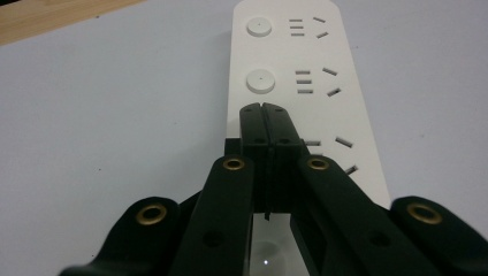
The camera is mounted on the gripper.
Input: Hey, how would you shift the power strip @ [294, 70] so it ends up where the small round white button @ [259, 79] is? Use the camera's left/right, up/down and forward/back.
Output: 0.8 inches left, 0.3 inches down, 0.2 inches back.
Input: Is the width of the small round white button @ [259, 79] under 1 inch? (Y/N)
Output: Y.
